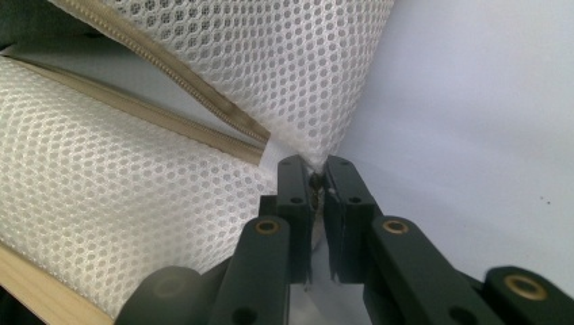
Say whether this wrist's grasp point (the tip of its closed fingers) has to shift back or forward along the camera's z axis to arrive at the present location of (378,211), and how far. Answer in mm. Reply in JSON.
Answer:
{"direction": "back", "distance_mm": 36}

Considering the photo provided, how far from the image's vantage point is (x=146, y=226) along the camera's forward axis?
113 millimetres

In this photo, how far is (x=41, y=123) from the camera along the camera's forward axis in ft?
0.448

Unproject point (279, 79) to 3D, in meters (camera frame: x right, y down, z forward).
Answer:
(-0.002, -0.029, 0.103)

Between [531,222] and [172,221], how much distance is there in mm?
139

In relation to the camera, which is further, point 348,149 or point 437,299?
point 348,149

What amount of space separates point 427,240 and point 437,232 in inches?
2.59

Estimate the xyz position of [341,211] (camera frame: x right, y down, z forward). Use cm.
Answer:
(1.4, 1.3, 7.7)

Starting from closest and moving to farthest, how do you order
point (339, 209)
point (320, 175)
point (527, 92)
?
point (339, 209) → point (320, 175) → point (527, 92)

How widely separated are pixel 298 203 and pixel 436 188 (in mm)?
78

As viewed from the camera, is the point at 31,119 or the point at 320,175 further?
the point at 31,119

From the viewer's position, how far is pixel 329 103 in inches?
3.96

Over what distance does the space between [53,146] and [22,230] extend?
35 mm

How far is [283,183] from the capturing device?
0.280ft

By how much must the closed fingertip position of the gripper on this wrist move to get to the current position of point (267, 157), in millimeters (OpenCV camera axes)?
(-17, -8, 6)

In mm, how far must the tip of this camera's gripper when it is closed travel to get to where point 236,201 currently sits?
30

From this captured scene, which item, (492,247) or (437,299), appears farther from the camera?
(492,247)

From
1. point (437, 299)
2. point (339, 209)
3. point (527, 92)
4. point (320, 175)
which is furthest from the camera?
point (527, 92)

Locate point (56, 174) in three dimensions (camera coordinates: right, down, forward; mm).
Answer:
(-94, 5, 119)

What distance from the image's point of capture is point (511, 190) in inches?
4.63

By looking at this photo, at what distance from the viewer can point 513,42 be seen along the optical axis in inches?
5.74

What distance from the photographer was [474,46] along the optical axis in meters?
0.147

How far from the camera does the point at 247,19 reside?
96mm

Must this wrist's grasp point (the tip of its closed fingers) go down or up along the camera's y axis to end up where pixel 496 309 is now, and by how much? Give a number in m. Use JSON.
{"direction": "down", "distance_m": 0.020}

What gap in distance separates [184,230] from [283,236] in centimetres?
6.2

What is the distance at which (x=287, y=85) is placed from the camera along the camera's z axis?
0.103m
